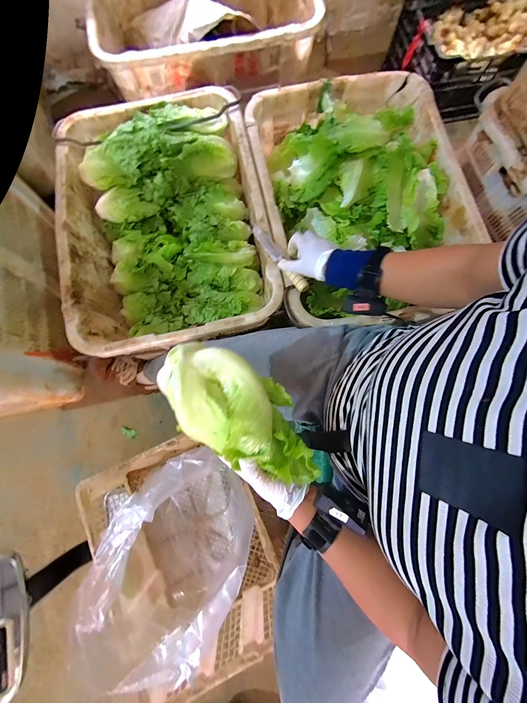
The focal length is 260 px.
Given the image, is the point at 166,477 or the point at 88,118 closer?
the point at 166,477

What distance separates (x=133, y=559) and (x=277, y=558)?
0.382 metres

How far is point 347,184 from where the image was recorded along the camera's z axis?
2.034 feet

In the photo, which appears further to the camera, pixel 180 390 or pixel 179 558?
pixel 179 558

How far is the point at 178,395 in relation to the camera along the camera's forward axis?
0.321 metres

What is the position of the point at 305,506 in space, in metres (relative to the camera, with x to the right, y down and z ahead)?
(0.059, 0.220, 0.363)

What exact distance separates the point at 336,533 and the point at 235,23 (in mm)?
1217

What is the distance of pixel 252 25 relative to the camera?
707 millimetres

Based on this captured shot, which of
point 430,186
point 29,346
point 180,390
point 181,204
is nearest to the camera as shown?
point 180,390

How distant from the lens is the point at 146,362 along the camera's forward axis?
2.573 feet

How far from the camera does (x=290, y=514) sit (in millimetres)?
360

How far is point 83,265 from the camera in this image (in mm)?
645

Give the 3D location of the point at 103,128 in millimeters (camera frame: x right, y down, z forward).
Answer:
(-435, -609, 699)

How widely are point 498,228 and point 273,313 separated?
0.727 meters

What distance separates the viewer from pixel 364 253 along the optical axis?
17.18 inches

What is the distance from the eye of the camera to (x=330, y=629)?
0.361 metres

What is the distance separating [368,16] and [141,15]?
3.399ft

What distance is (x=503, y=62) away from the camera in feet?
3.007

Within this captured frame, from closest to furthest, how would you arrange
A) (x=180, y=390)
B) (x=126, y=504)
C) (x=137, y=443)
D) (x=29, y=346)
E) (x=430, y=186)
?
(x=180, y=390) → (x=126, y=504) → (x=29, y=346) → (x=430, y=186) → (x=137, y=443)

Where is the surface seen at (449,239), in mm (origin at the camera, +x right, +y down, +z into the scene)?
(486, -292, 669)

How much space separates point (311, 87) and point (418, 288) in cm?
70.9

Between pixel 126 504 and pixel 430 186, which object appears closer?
pixel 126 504

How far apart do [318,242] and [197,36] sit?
0.752 meters
